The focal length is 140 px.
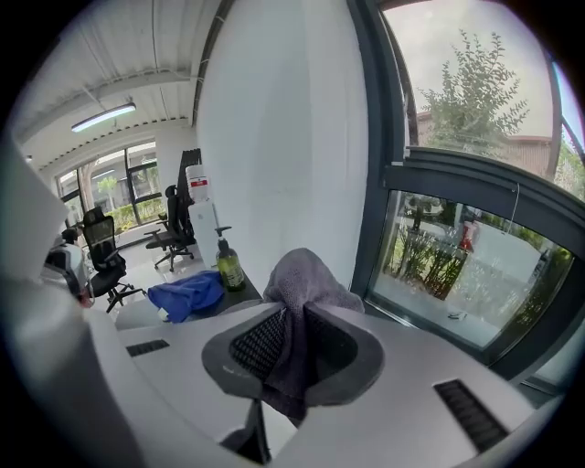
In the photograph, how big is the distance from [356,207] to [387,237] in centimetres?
26.6

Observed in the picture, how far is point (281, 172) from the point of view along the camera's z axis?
0.300m

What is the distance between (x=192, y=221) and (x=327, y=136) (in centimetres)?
177.6

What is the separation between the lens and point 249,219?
55.9 centimetres

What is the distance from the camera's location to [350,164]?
28.3cm

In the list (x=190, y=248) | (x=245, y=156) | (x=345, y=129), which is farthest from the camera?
(x=190, y=248)

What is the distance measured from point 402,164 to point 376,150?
8.5cm

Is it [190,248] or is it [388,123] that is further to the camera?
[190,248]

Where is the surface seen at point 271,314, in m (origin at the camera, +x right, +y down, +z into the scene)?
(-0.016, 0.053, 0.085)

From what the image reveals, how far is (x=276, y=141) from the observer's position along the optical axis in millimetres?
280

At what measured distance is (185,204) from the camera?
1.740 m

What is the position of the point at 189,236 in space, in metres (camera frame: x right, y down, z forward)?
(-1.649, 0.006, 1.840)

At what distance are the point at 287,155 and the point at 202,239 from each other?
1.743 m

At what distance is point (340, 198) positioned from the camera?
0.297 meters

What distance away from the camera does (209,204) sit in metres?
1.506

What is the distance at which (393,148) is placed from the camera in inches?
11.66

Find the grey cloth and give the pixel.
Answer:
(306, 273)
